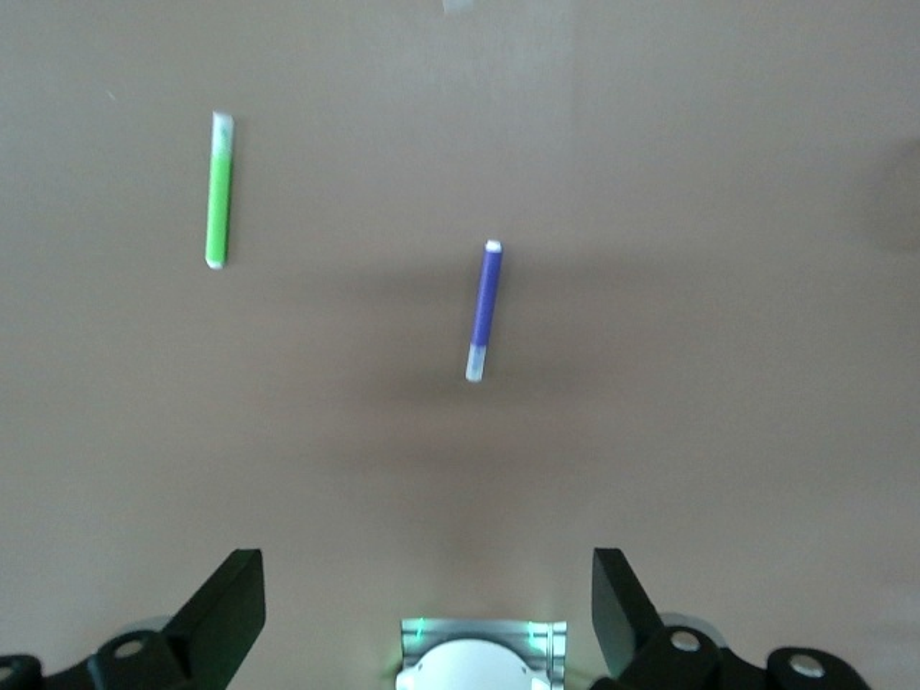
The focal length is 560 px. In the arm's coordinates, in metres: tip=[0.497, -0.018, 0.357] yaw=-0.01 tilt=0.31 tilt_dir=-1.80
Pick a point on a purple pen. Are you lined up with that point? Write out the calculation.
Purple pen: at (493, 247)
Spot straight below the gripper: (479, 269)
Gap right in the image ≈ 0.013 m
Gap up in the image ≈ 0.019 m
Image right, in the arm's axes = (cos(yaw), sin(yaw)) = (cos(-0.01), sin(-0.01)) = (1.000, -0.010)
Image up, in the arm's axes = (-sin(yaw), cos(yaw)) = (0.010, 1.000)
Move = gap right × image right + gap up × image up = 0.013 × (1.000, -0.010) + 0.019 × (0.010, 1.000) = (0.013, 0.019) m
New position = tip + move = (0.497, -0.018) + (0.013, 0.019) = (0.510, 0.001) m
Length of the move = √(0.013² + 0.019²) = 0.023 m
Lined up (within 0.02 m)? 0.023 ≥ 0.02, so no
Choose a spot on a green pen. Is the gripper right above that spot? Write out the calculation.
Green pen: at (222, 137)
Spot straight below the gripper: (479, 269)
Gap right in the image ≈ -0.214 m
Gap up in the image ≈ 0.112 m
Image right, in the arm's axes = (cos(yaw), sin(yaw)) = (cos(-0.01), sin(-0.01)) = (1.000, -0.010)
Image up, in the arm's axes = (-sin(yaw), cos(yaw)) = (0.010, 1.000)
Move = gap right × image right + gap up × image up = -0.214 × (1.000, -0.010) + 0.112 × (0.010, 1.000) = (-0.213, 0.114) m
New position = tip + move = (0.497, -0.018) + (-0.213, 0.114) = (0.284, 0.096) m
Length of the move = √((-0.213)² + 0.114²) = 0.242 m
Lined up (within 0.02 m)? 0.242 ≥ 0.02, so no
